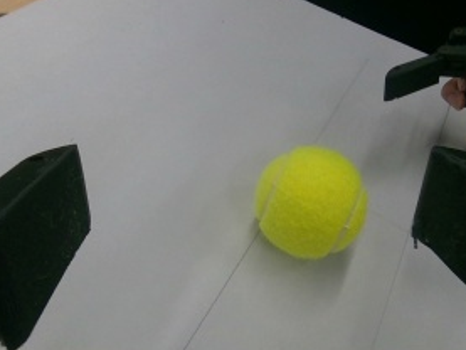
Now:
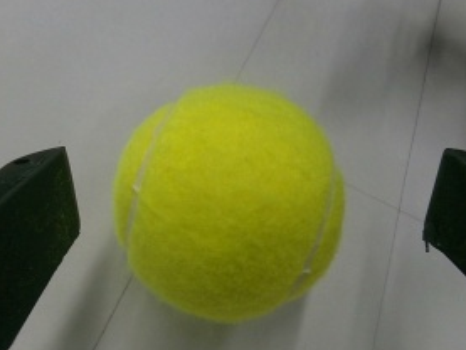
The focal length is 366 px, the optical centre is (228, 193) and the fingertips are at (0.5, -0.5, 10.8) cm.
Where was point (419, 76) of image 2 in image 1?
[428, 156]
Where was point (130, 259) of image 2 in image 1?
[263, 219]
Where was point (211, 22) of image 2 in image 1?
[296, 118]
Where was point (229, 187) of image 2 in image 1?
[315, 183]
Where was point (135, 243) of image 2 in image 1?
[271, 207]
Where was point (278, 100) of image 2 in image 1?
[337, 153]
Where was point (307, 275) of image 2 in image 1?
[346, 229]
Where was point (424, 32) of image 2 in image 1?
[434, 131]
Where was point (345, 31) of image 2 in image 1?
[379, 127]
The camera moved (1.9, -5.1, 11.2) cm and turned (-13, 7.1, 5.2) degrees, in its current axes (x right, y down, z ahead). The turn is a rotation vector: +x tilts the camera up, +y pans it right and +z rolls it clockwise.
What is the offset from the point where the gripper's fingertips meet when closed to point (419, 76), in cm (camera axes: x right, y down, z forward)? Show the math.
Match in image 1: (428, 156)
Lens distortion: small
Without the rotation = (428, 156) rotated by (13, -7.1, -5.2) degrees = (374, 57)
Shift in x = 374 − 419 = -45 px
Pixels from centre = 374 − 228 = 146 px
Depth = (focal length × move right − pixels from centre × move ahead) ÷ shift = (366 × 1.9 − 146 × 11.2) ÷ (-45) = (695.4 − 1635.2) ÷ (-45) = -939.8 ÷ (-45) = 20.9 cm
Right of the camera ≈ 11.0 cm
Down from the camera ≈ -6.8 cm
From the fingertips = (right, down, depth) − fingertips = (11.0, -6.8, 20.9) − (0.5, -0.5, 10.8) = (10.5, -6.3, 10.1) cm
Between the fingers? no
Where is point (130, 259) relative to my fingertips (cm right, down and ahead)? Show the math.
Match in image 1: (263, 219)
Lens distortion: small
Without the rotation = (263, 219) rotated by (13, -7.1, -5.2) degrees = (216, 134)
Shift in y = 134 − 259 = -125 px
Pixels from centre = 134 − 193 = -59 px
Depth = (focal length × move down − pixels from centre × move ahead) ÷ shift = (366 × (-5.1) − (-59) × 11.2) ÷ (-125) = (-1866.6 − (-660.8)) ÷ (-125) = -1205.8 ÷ (-125) = 9.6 cm
Right of the camera = (x − centre x) × depth ÷ focal length = (130 − 228) × 9.6 ÷ 366 = -2.6 cm
Down from the camera = (y − centre y) × depth ÷ focal length = (259 − 193) × 9.6 ÷ 366 = 1.7 cm
From the fingertips = (right, down, depth) − fingertips = (-2.6, 1.7, 9.6) − (0.5, -0.5, 10.8) = (-3.1, 2.2, -1.2) cm
Between the fingers? maybe
